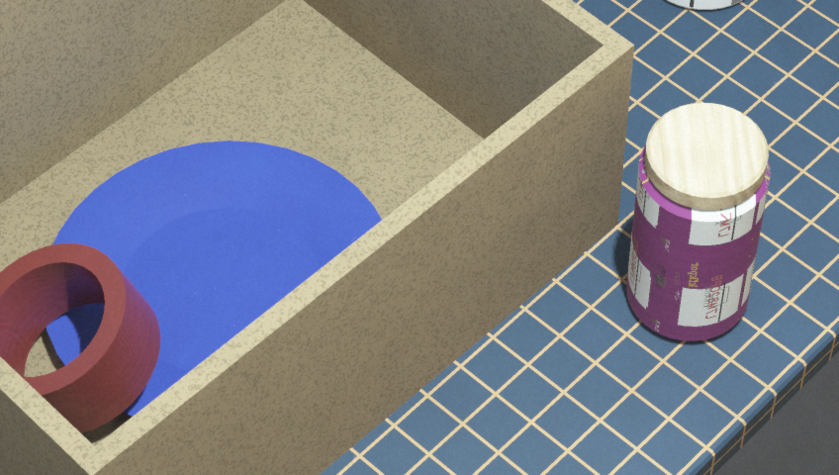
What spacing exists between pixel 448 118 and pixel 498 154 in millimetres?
234

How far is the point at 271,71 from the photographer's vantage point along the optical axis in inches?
58.41

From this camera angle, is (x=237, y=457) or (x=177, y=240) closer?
(x=237, y=457)

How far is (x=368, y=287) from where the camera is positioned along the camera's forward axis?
1.21 meters

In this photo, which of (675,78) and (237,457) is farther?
(675,78)

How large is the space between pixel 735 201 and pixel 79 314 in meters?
0.40

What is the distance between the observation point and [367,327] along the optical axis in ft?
4.05

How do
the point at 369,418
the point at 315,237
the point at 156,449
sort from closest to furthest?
the point at 156,449 < the point at 369,418 < the point at 315,237

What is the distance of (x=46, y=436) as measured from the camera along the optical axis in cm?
112.9

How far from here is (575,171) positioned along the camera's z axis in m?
1.31

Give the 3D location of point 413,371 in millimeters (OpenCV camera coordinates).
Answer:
(-4, 79, 1313)

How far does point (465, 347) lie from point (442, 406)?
41 millimetres

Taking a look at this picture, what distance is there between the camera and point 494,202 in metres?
1.26

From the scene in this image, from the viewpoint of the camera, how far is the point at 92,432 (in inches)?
51.92

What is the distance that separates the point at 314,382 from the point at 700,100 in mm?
381

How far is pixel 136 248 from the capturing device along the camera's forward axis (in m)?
1.39

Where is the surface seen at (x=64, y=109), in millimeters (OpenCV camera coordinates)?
(-224, -81, 1412)
